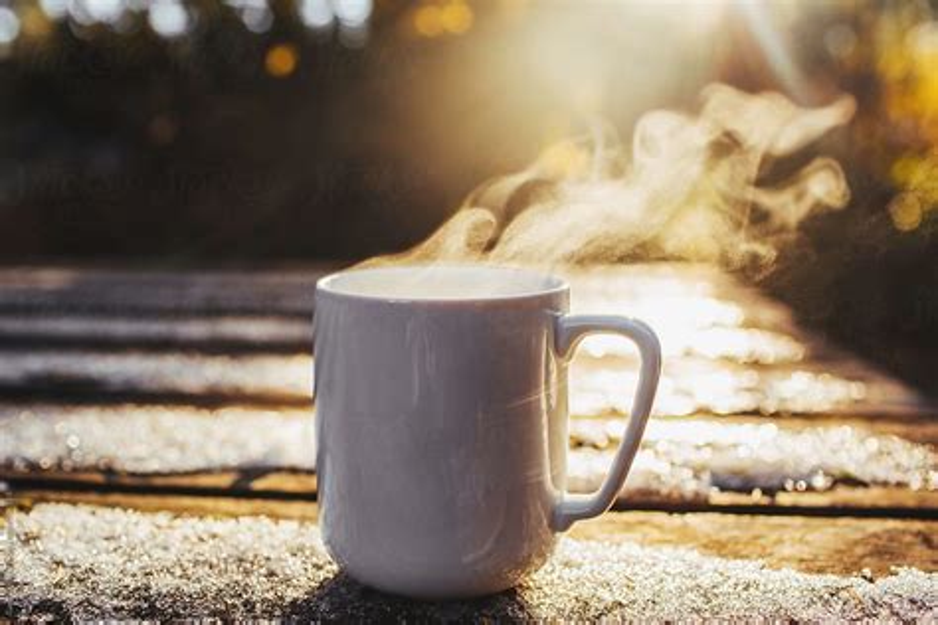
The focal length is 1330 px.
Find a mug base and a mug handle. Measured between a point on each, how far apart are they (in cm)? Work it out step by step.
Mug base: pixel (436, 588), depth ≈ 42.7 cm
Mug handle: pixel (638, 408), depth ≈ 44.5 cm
Offset in the image plane ≈ 8.8 cm
Depth offset = 44.5 − 42.7 = 1.8 cm
Total distance = √(offset in the image plane² + depth offset²) = √(8.8² + 1.8²) = 9.0 cm
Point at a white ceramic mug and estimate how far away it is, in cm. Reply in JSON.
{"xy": [454, 422], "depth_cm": 42.3}
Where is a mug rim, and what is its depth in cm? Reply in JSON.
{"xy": [452, 267], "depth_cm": 49.0}
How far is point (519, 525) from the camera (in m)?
0.435
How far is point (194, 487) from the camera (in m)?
0.531
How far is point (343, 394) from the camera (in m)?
0.436
